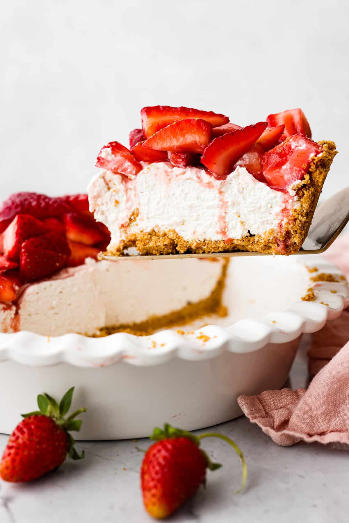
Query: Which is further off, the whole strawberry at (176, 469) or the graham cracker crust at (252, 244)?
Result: The graham cracker crust
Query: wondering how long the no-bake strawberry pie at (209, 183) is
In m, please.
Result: About 0.119 m
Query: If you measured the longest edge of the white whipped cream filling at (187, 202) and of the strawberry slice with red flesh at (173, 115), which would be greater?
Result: The white whipped cream filling
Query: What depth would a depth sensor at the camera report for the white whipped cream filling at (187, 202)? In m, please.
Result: About 0.449 m
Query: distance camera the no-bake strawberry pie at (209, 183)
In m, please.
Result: About 0.441 m
